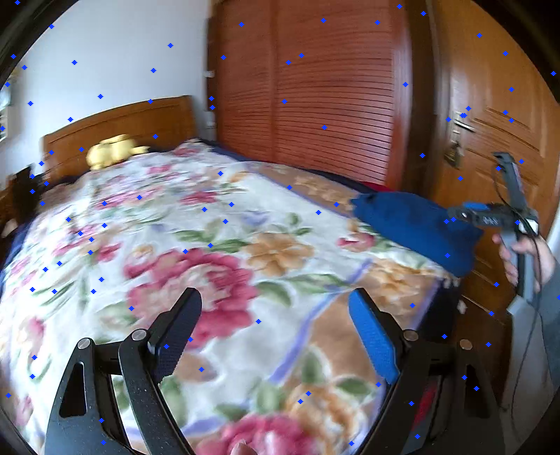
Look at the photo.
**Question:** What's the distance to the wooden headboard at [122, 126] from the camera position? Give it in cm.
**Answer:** About 124.4 centimeters.

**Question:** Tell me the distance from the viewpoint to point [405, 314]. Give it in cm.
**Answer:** About 29.1 centimeters.

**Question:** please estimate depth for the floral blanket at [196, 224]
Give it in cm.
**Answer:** About 57.8 centimeters.

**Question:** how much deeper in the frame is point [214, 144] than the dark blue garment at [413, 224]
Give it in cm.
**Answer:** About 104.6 centimeters.

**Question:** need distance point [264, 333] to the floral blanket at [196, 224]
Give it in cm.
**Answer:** About 38.9 centimeters.

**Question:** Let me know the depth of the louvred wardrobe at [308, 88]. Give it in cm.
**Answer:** About 78.0 centimeters.

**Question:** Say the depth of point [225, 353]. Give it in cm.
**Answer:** About 26.5 centimeters.

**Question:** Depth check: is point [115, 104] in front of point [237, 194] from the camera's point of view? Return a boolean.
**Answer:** False

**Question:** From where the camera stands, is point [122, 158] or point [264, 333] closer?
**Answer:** Point [264, 333].

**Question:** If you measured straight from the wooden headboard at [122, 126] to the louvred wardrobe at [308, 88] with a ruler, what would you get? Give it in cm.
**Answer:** About 145.4 centimeters.

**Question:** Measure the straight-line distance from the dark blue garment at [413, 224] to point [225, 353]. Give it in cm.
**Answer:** About 44.1 centimeters.

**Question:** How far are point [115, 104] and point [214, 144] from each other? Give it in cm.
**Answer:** About 100.3 centimeters.

